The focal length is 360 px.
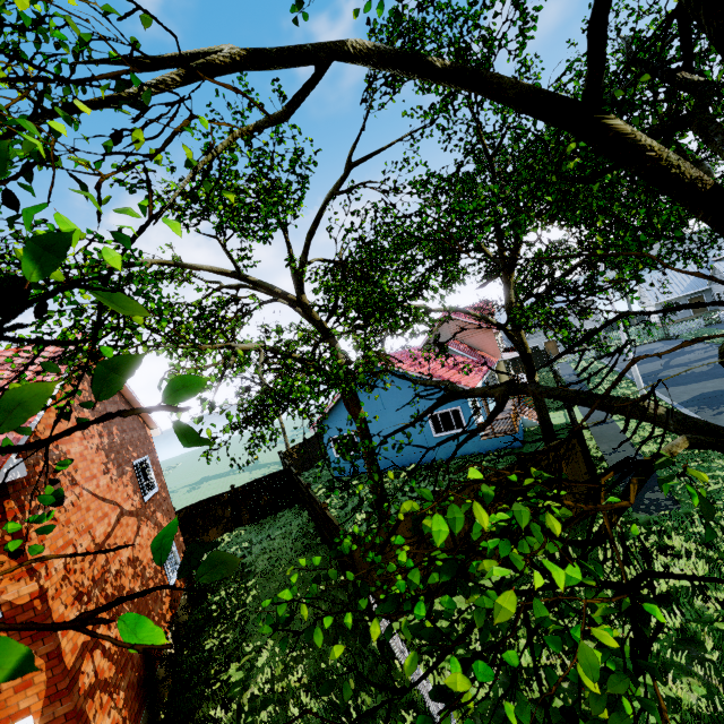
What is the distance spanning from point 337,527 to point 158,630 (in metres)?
10.7

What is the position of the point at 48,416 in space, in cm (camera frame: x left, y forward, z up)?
(677, 780, -118)

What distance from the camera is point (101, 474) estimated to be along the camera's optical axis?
9.49 meters

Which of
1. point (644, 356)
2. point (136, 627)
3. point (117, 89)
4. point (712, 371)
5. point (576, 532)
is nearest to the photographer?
point (136, 627)

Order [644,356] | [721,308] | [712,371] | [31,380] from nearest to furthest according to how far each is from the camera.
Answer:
[644,356]
[31,380]
[712,371]
[721,308]

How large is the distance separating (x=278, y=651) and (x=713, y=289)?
5629 centimetres

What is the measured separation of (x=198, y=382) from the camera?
3.32 ft

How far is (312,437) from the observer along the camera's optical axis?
3161 centimetres

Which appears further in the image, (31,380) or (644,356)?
(31,380)

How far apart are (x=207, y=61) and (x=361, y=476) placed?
2237cm

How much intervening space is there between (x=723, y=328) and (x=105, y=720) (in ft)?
158

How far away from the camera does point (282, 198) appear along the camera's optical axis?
26.1 ft

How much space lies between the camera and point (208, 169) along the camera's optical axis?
2699mm

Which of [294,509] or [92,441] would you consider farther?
[294,509]

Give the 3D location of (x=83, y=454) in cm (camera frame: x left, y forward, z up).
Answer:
(682, 885, -225)

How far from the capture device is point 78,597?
690 cm

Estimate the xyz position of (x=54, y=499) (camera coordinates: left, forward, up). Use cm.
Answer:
(224, 264, -100)

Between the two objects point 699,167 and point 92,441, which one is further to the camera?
point 699,167

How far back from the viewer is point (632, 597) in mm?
2256

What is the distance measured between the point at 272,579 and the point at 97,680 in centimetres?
697

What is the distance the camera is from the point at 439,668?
7.57 m

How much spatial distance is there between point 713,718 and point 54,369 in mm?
9495

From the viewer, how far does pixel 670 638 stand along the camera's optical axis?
6.73 metres
